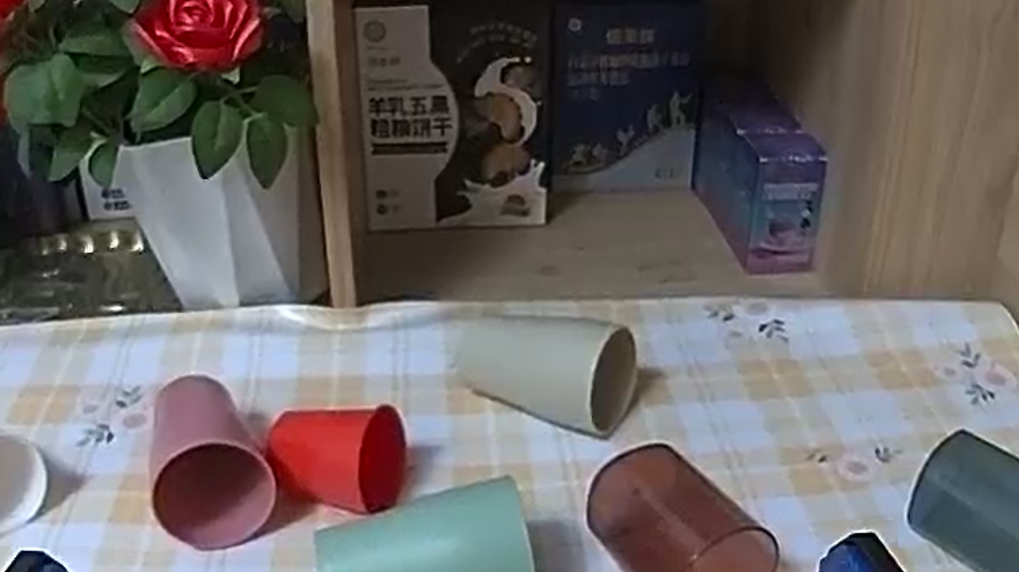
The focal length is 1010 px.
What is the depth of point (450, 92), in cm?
89.2
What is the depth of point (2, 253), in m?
0.943
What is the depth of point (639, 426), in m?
0.649
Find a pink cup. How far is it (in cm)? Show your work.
Pixel: (214, 492)
Edge pixels: (152, 462), (268, 462)
Size in pixels = 268 − 152 = 116 px
Physical size ≈ 6.9 cm
Depth = focal length × physical size / size in pixels = 1010 × 6.9 / 116 = 60.1 cm
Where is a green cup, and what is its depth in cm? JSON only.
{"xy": [450, 558], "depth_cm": 47.3}
